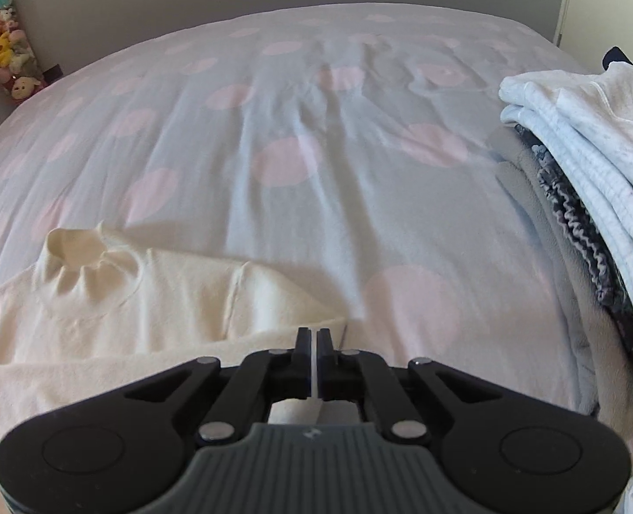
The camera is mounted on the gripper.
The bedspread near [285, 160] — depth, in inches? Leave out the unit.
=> 12.0
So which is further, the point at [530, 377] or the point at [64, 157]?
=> point at [64, 157]
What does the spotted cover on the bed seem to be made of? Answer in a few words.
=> Soft woven fabric
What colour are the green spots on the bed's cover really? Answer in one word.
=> Pink
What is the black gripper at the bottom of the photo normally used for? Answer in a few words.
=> Grasping and moving objects
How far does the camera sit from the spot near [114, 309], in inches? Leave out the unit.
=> 9.1
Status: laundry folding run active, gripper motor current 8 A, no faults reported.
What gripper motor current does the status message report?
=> The reported gripper motor current is 8 A.
